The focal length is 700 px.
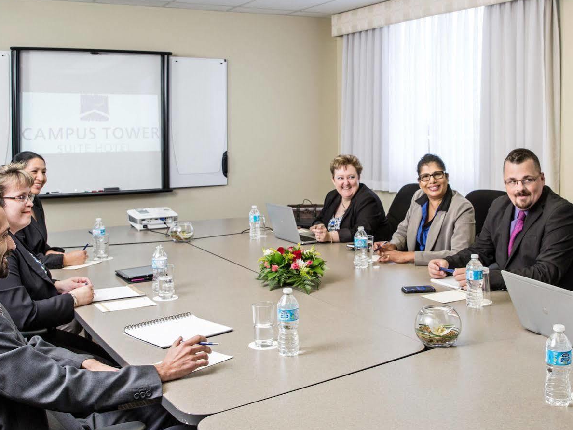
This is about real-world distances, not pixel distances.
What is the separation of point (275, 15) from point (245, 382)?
5776 mm

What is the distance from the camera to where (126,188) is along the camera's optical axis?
685 centimetres

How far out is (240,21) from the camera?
717 centimetres

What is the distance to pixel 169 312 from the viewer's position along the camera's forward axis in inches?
117

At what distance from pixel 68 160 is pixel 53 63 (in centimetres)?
87

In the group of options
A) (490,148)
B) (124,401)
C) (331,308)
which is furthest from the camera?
(490,148)

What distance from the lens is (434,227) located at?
13.6 feet

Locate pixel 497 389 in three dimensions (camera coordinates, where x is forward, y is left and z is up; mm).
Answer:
(1928, -596, -493)

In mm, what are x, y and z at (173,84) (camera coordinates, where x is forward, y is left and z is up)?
(6932, 1090, 1272)

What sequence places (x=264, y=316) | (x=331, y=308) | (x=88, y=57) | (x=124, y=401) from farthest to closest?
(x=88, y=57), (x=331, y=308), (x=264, y=316), (x=124, y=401)

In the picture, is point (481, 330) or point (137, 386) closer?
point (137, 386)

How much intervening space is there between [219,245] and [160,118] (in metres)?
2.60

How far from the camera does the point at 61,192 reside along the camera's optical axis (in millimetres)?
6557

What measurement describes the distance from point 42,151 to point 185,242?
7.66ft

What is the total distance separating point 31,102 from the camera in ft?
21.0

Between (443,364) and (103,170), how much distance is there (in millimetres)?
5150

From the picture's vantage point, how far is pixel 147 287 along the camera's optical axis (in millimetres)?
3474

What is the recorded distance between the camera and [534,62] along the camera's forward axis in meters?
5.01

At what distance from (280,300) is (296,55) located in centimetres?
551

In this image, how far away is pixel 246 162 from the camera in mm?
7377

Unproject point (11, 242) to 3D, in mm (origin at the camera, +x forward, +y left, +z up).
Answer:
(2124, 797, -80)

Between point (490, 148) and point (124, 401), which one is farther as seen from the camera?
point (490, 148)

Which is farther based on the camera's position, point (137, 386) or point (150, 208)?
point (150, 208)
